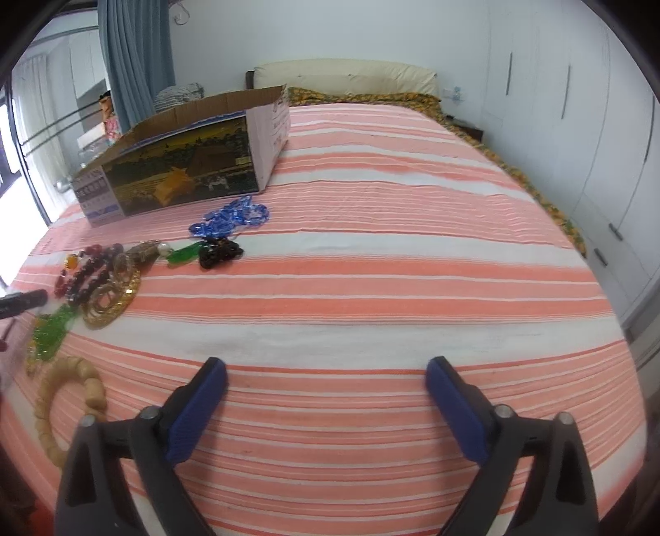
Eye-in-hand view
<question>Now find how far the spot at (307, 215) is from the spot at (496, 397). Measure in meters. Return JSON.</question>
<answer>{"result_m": 0.184}</answer>
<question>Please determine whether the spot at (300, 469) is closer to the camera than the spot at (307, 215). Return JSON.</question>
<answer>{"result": true}</answer>
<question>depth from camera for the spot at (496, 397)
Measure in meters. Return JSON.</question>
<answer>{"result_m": 0.097}</answer>
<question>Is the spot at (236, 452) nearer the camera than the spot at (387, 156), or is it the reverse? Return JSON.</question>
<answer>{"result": "spot at (236, 452)"}</answer>
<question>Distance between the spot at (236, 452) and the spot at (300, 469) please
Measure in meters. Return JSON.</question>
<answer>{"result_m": 0.029}</answer>
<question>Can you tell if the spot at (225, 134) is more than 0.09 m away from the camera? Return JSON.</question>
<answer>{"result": true}</answer>
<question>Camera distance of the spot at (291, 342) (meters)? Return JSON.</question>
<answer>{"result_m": 0.126}</answer>
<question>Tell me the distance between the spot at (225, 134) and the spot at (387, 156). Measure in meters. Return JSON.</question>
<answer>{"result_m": 0.202}</answer>
